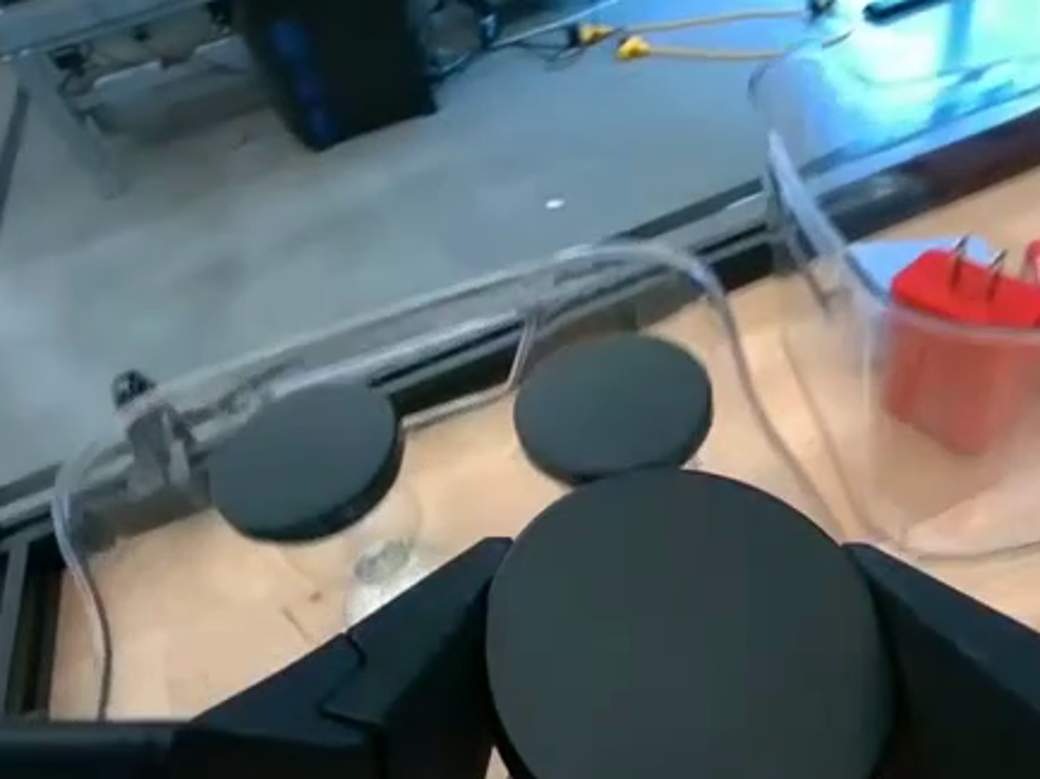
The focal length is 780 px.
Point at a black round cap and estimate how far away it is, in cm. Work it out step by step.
Location: (691, 674)
Endpoints: (487, 665), (885, 665)
Size in pixels = 885 - 487 = 398 px
True size ≈ 4.3 cm
Depth = focal length · true size / size in pixels = 780 · 4.3 / 398 = 8.4 cm
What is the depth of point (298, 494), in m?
0.179
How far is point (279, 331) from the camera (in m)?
1.832
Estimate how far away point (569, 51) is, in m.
2.710
